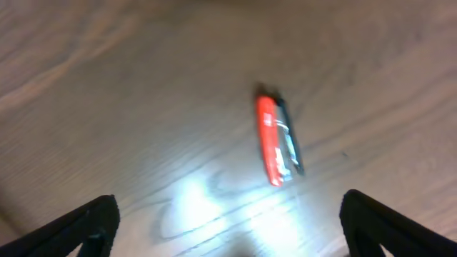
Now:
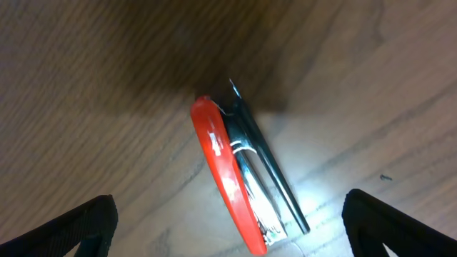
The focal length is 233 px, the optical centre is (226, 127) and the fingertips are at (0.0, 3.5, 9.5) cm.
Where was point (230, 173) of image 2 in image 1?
[271, 136]
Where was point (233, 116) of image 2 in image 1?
[279, 107]
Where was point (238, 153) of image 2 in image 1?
[277, 127]
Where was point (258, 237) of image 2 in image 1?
[277, 175]
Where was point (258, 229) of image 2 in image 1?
[278, 171]
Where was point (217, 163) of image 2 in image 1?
[266, 130]
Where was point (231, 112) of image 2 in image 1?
[279, 105]
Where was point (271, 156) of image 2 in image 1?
[293, 131]
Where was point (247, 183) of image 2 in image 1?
[277, 144]
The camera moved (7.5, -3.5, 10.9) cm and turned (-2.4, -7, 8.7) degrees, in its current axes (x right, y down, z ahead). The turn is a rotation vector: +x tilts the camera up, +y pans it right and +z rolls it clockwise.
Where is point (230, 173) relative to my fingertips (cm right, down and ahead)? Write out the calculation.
In image 1: (271, 136)
Lens distortion: small
Corrected for the turn = (271, 136) rotated by (2.4, 7, -8.7) degrees = (301, 117)
Shift in x = 301 - 230 = 71 px
Pixels from centre = 301 - 226 = 75 px
Depth = (focal length × move right - pixels from centre × move ahead) / shift = (233 × 7.5 - 75 × 10.9) / 71 = (1747.5 - 817.5) / 71 = 930 / 71 = 13.1 cm
Right of the camera = (x - centre x) × depth / focal length = (230 - 226) × 13.1 / 233 = 0.2 cm
Down from the camera = (y - centre y) × depth / focal length = (173 - 127) × 13.1 / 233 = 2.6 cm
From the fingertips = (right, down, depth) - fingertips = (0.2, 2.6, 13.1) - (0.0, 3.5, 9.5) = (0.2, -0.9, 3.6) cm
Between the fingers? no
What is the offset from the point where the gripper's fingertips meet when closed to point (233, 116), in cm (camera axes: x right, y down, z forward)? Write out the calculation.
In image 1: (279, 107)
Lens distortion: small
Corrected for the turn = (279, 107) rotated by (2.4, 7, -8.7) degrees = (306, 86)
Shift in x = 306 - 233 = 73 px
Pixels from centre = 306 - 226 = 80 px
Depth = (focal length × move right - pixels from centre × move ahead) / shift = (233 × 7.5 - 80 × 10.9) / 73 = (1747.5 - 872) / 73 = 875.5 / 73 = 12.0 cm
Right of the camera = (x - centre x) × depth / focal length = (233 - 226) × 12.0 / 233 = 0.4 cm
Down from the camera = (y - centre y) × depth / focal length = (116 - 127) × 12.0 / 233 = -0.6 cm
From the fingertips = (right, down, depth) - fingertips = (0.4, -0.6, 12.0) - (0.0, 3.5, 9.5) = (0.4, -4.1, 2.5) cm
Between the fingers? no
